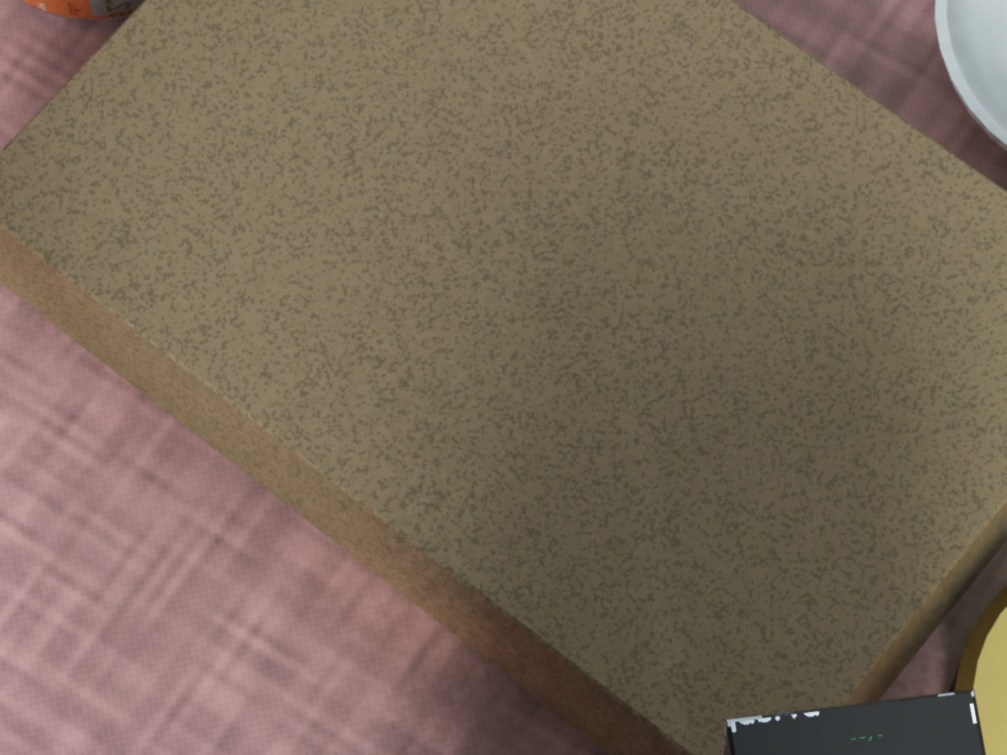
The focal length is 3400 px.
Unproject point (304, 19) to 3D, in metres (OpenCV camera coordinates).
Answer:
(-0.051, -0.091, 0.866)

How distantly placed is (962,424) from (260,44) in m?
0.20

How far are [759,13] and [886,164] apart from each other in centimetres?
9.2

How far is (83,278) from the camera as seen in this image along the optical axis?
84.1 cm

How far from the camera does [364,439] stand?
2.700ft

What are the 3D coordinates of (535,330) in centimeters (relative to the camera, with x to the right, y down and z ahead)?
(0.8, -1.1, 83.3)

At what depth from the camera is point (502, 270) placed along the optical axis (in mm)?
839

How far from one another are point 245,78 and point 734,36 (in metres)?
0.12

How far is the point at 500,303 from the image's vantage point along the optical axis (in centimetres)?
83.6

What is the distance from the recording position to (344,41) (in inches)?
34.00

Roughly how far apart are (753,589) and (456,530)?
0.07 m

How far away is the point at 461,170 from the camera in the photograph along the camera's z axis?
849 mm

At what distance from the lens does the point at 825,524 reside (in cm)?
81.2

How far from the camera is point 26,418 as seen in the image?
2.899 feet

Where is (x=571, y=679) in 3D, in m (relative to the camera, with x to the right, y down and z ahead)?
(0.016, 0.072, 0.811)

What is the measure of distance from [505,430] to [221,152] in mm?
104

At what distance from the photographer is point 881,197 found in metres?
0.84

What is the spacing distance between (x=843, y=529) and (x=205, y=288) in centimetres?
16.8
